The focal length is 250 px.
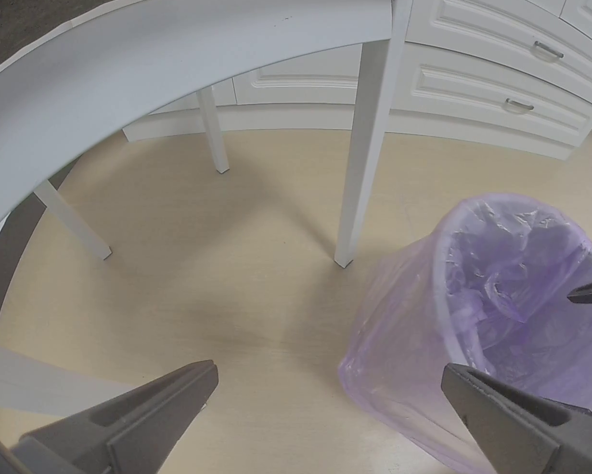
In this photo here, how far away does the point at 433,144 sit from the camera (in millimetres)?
640

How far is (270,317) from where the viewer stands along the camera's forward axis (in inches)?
15.32

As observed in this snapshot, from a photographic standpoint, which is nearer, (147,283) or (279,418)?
(279,418)

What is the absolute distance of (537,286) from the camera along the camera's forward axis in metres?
0.19

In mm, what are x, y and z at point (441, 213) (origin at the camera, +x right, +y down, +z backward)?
(321, -54, -495)

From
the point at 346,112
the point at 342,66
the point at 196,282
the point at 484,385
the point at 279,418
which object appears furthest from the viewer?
the point at 346,112

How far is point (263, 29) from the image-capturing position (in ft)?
0.28

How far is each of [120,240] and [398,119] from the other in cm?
76.4

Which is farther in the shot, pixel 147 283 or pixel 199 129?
pixel 199 129

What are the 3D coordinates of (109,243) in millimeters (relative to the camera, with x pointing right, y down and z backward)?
(-418, 12, -491)

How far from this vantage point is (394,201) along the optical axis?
20.36 inches

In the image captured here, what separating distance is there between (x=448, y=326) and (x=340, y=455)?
0.28 m

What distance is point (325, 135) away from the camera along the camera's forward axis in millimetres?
666

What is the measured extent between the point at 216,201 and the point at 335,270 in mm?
302

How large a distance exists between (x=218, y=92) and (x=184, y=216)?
0.34 meters

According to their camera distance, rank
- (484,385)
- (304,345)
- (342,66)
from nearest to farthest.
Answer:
(484,385)
(304,345)
(342,66)

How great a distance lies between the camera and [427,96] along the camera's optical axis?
55.0cm

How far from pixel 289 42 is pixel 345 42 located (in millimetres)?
46

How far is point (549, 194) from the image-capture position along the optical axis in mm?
520

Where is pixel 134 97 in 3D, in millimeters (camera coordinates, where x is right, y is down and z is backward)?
(-56, -47, -71)

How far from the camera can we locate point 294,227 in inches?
19.26

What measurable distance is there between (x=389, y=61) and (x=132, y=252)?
1.783 feet

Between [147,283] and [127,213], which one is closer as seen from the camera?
[147,283]
